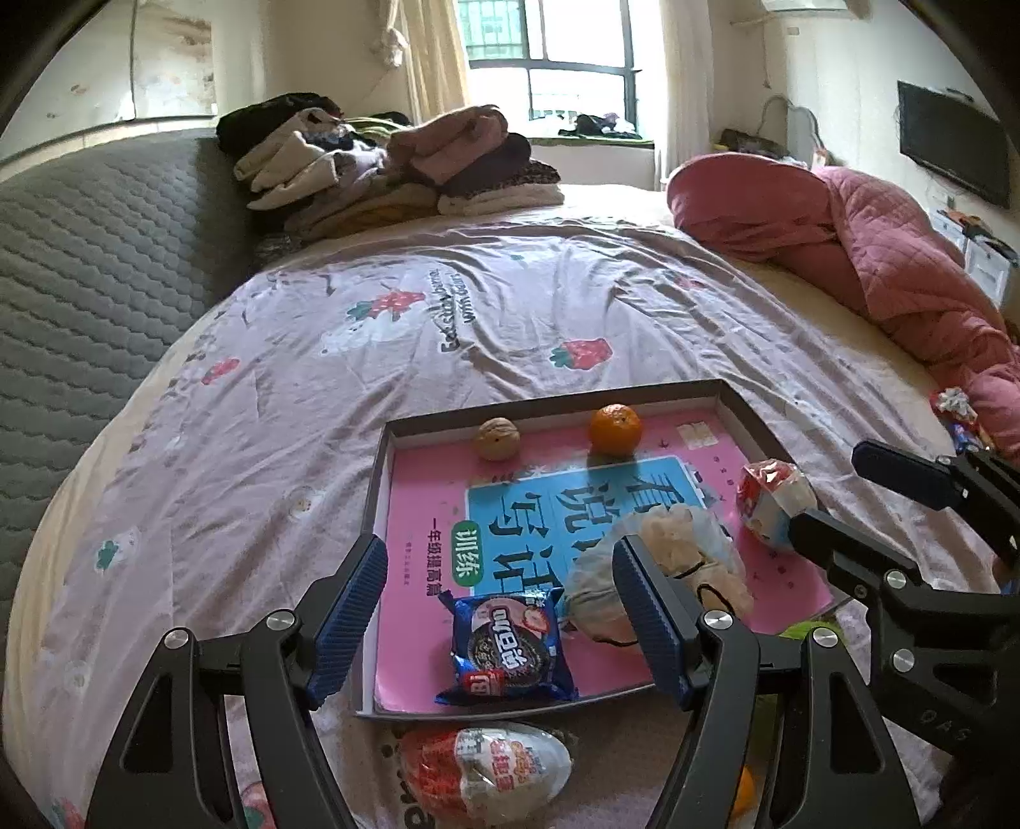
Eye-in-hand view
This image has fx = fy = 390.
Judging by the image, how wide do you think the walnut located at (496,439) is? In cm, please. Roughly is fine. 4 cm
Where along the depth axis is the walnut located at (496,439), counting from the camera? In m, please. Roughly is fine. 0.29 m
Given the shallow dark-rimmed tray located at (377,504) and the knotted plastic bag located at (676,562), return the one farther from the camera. the shallow dark-rimmed tray
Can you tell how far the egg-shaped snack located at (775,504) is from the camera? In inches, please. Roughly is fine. 8 in
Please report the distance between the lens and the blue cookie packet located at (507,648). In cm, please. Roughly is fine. 17 cm
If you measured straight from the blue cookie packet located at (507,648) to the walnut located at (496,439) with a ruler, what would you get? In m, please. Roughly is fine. 0.16 m
